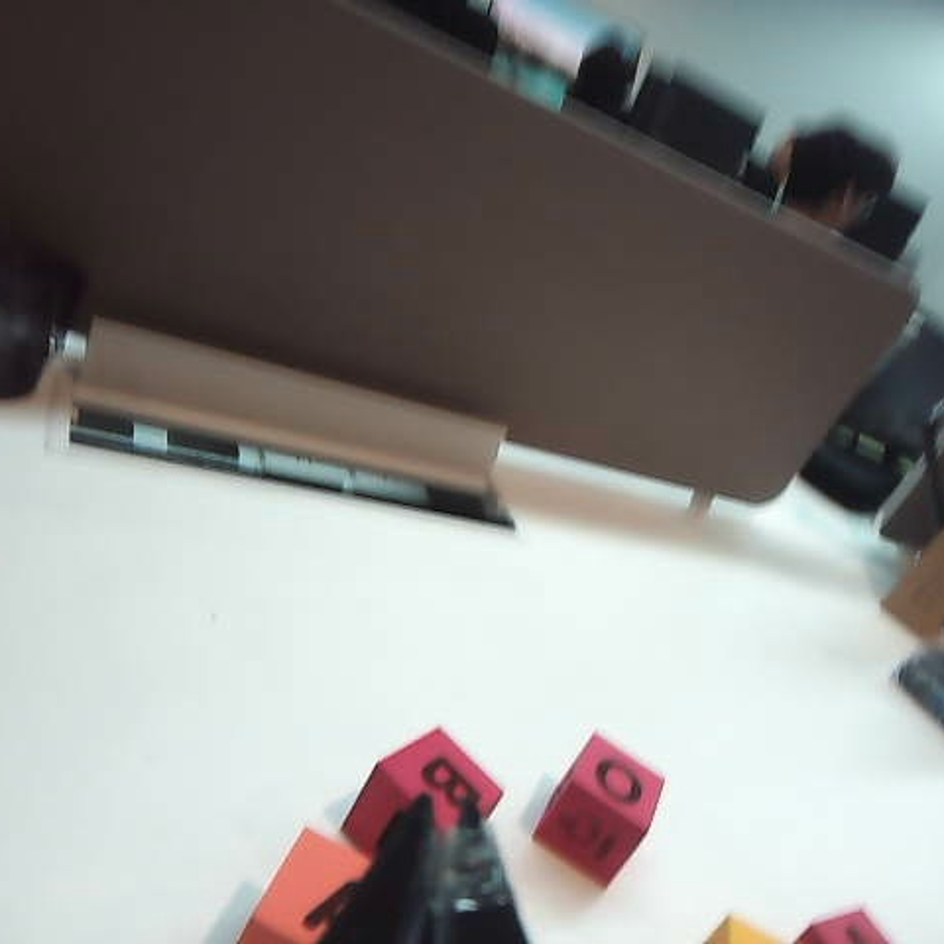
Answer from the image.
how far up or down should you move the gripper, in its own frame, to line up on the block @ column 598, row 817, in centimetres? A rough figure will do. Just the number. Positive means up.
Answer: -33
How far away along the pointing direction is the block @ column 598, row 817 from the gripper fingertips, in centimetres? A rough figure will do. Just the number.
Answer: 28
